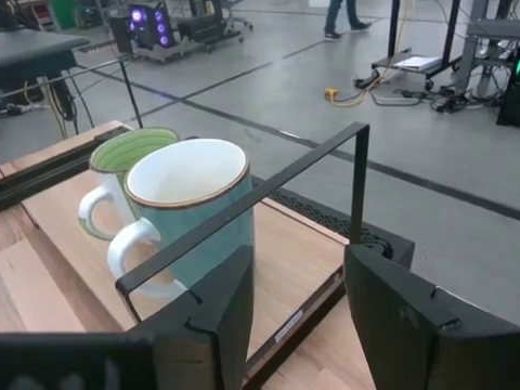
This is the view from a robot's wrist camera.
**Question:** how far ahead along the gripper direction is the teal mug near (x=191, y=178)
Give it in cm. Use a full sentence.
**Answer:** Only counting the approach direction, the teal mug near (x=191, y=178) is forward of the fingertip plane by 16.9 centimeters.

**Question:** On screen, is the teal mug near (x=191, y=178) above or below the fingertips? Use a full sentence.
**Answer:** The teal mug near (x=191, y=178) appears above the fingertips in the frame.

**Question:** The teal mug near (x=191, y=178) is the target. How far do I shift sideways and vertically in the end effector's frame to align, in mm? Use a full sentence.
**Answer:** The in-plane displacement from the gripper axis to the teal mug near (x=191, y=178) amounts to 71 millimeters left and 28 millimeters down.

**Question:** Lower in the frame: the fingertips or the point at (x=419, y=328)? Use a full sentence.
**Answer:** The point at (x=419, y=328) is lower in the frame.

